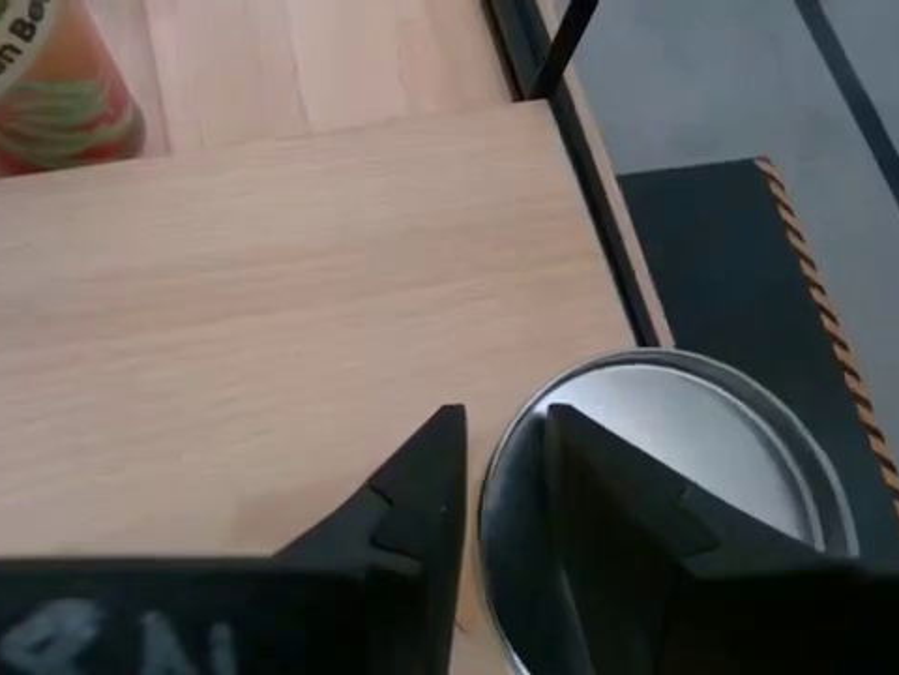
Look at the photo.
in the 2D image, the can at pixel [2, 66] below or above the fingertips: above
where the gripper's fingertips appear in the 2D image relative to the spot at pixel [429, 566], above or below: above
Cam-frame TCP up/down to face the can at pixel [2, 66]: up
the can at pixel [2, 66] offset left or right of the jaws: 14.6 cm left
